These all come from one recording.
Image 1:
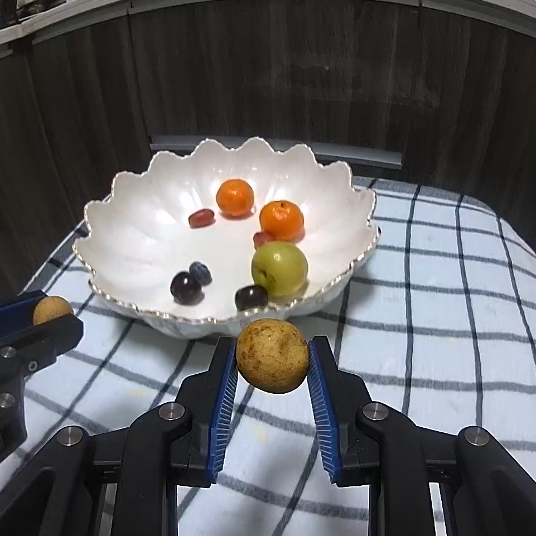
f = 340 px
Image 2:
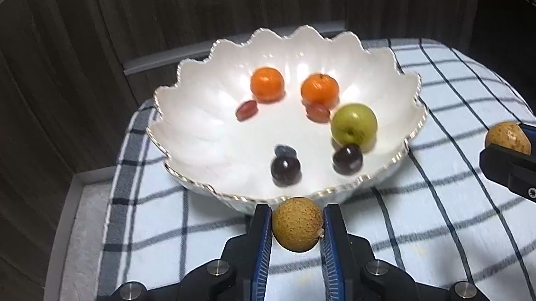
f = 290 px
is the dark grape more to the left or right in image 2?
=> right
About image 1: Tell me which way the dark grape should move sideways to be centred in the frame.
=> right
